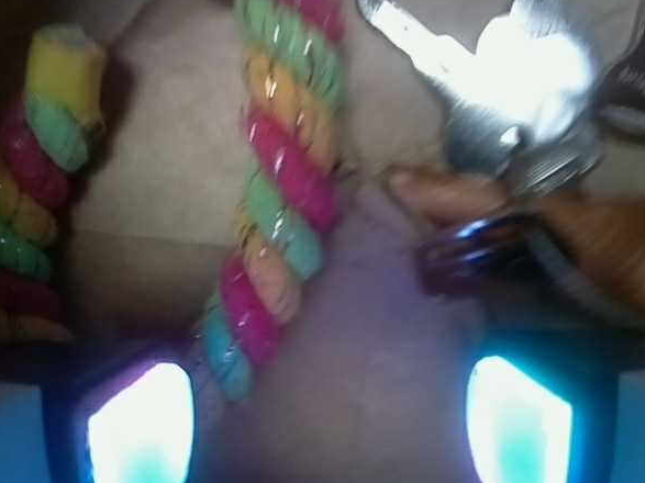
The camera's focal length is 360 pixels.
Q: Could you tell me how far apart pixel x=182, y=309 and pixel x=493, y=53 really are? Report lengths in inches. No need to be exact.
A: 3
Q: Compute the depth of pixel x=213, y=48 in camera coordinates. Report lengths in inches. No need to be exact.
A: 3
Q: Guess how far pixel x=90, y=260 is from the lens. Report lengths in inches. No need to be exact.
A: 3
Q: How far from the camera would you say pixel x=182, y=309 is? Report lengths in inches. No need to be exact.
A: 3
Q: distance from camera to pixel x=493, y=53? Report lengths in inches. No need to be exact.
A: 3
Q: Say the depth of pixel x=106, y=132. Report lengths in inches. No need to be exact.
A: 3
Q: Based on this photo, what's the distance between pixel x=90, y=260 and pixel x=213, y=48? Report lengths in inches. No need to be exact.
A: 2
